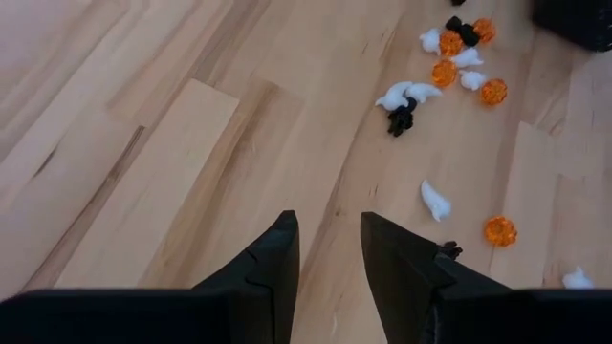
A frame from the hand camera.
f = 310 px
The left-right offset of the white ghost at x=438, y=204 with respect to the end effector is 8.9 cm right.
In the tool frame, the orange pumpkin at x=500, y=230's up/down displacement from the approach line is 6.9 cm down.
To bring the jaws onto the black spider at x=400, y=116 vertically in the wrist view, the gripper should travel 1.5 cm up.
The approach-axis offset between the TCP and the orange pumpkin at x=500, y=230 is 11.7 cm.
Relative to the jaws, the side-to-side position of the orange pumpkin at x=500, y=230 is 14.1 cm right.
